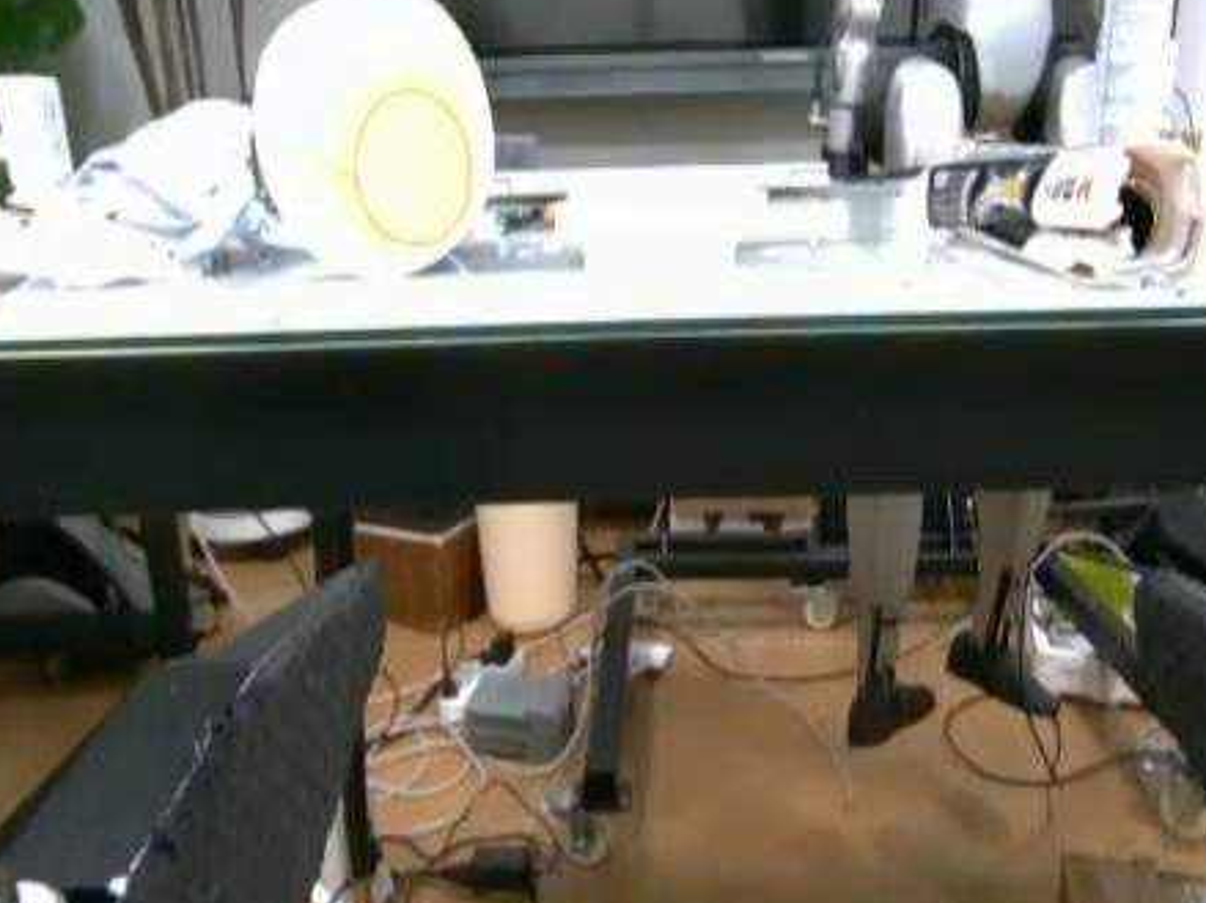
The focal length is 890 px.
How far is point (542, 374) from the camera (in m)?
0.28
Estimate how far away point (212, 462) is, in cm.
28.9
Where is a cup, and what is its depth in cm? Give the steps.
Pixel: (374, 124)
Edges: (251, 124), (493, 124)
Apparent span = 493 - 251 = 242 px
Real span ~ 9.3 cm
Depth = focal length * real span / apparent span = 890 * 9.3 / 242 = 34.2 cm
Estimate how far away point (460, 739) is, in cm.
167.7
